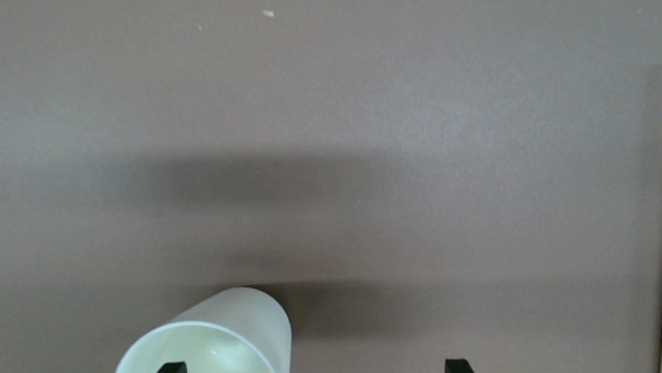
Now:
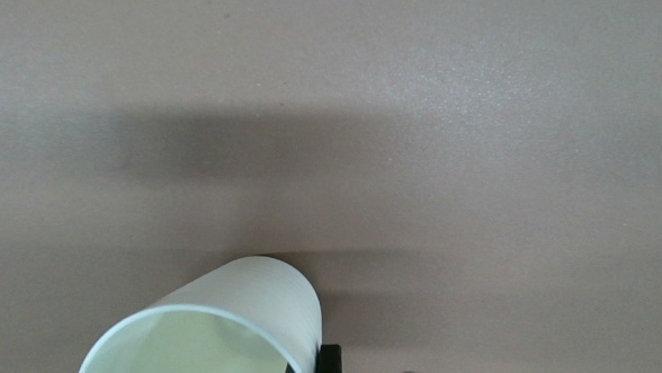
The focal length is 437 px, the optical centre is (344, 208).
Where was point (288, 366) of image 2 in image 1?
on the gripper
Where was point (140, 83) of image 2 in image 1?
[168, 152]
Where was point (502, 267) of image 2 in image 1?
[453, 283]
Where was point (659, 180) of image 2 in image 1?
[570, 210]
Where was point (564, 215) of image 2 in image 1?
[498, 240]
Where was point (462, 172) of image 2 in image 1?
[416, 210]
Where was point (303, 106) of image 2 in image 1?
[292, 164]
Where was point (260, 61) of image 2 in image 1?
[258, 132]
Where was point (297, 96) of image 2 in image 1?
[287, 157]
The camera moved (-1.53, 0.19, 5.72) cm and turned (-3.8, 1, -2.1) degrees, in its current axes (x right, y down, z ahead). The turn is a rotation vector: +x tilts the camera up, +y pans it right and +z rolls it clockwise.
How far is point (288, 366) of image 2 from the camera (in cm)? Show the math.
Same point in image 1: it moves with the camera, so can't triangulate
Estimated depth ≈ 14.0 cm
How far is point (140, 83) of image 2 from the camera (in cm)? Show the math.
Same point in image 1: (168, 152)
Lens distortion: small
Corrected for the turn = (168, 152) rotated by (3.8, -1, 2.1) degrees = (160, 115)
Disparity in y = 115 - 83 = 32 px
Pixels from centre = 115 - 208 = -93 px
Depth = (focal length × move down - pixels from centre × move ahead) / disparity = (437 × 0.19 - (-93) × 5.72) / 32 = (83.03 - (-531.96)) / 32 = 614.99 / 32 = 19.2 cm
